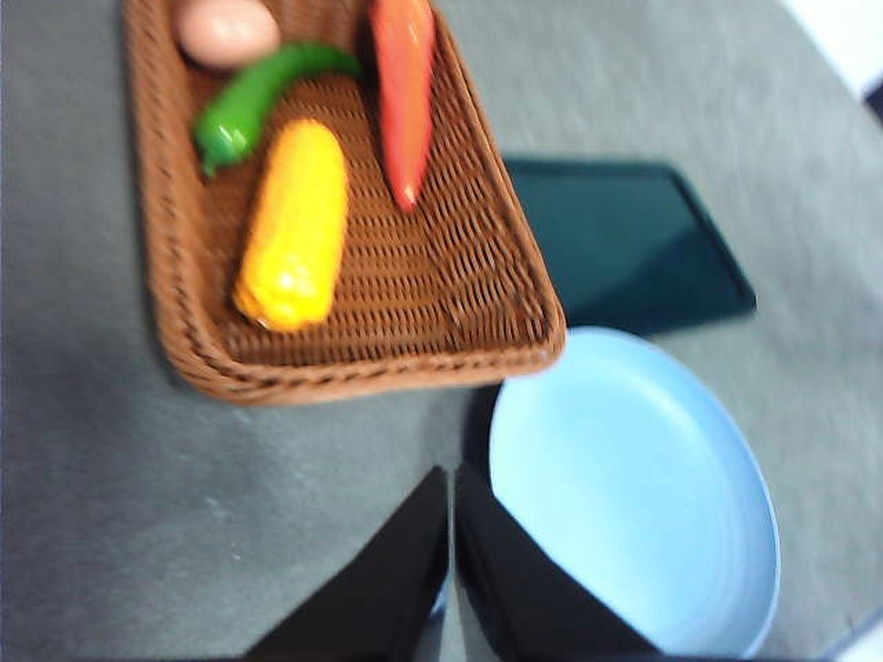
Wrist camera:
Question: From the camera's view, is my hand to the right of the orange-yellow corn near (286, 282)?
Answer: yes

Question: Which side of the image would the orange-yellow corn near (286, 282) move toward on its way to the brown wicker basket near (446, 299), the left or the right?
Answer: right

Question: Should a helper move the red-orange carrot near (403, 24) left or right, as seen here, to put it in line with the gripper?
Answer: right

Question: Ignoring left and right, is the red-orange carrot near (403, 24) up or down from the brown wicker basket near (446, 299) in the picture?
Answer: up

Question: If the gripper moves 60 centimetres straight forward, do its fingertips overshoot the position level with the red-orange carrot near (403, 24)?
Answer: yes

